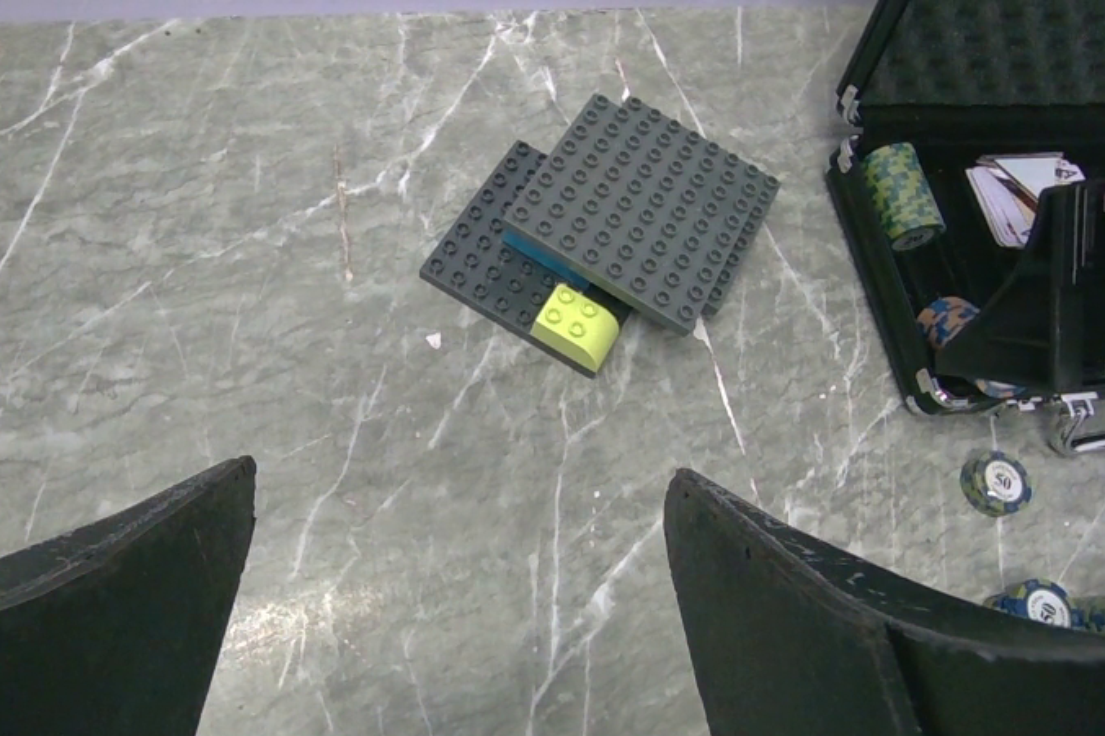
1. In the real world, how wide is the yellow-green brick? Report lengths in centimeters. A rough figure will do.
5
